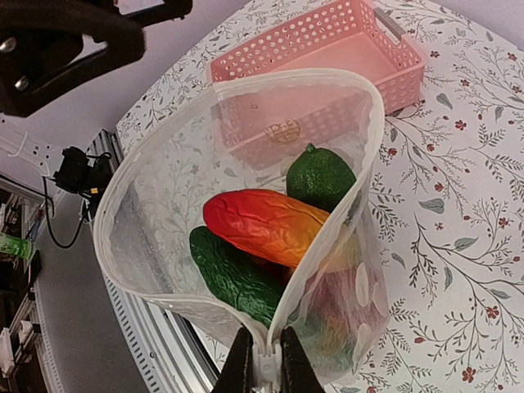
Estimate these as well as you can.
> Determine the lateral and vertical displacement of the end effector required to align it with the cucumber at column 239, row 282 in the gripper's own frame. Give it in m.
Go 0.017 m left and 0.040 m down.
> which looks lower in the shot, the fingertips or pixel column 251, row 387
In the shot, pixel column 251, row 387 appears lower than the fingertips.
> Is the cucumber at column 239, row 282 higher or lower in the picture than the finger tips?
In the picture, the cucumber at column 239, row 282 appears higher than the finger tips.
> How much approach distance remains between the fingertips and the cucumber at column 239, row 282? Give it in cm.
About 7.3 cm along the axis.
